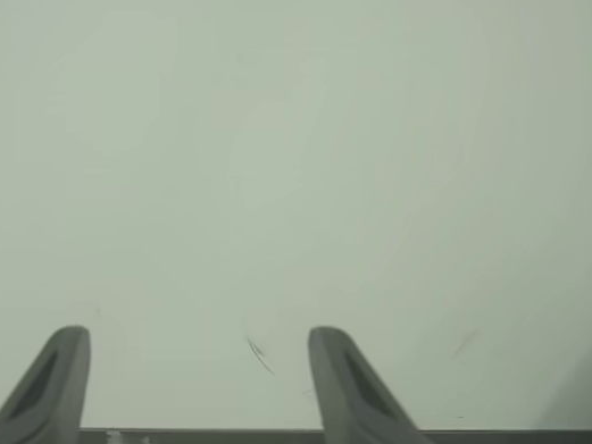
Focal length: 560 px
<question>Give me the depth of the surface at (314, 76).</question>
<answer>57.8 centimeters from the camera.</answer>
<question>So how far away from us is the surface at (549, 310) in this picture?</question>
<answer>70.8 centimeters or so.</answer>
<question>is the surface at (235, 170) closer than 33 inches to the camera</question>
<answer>Yep.</answer>
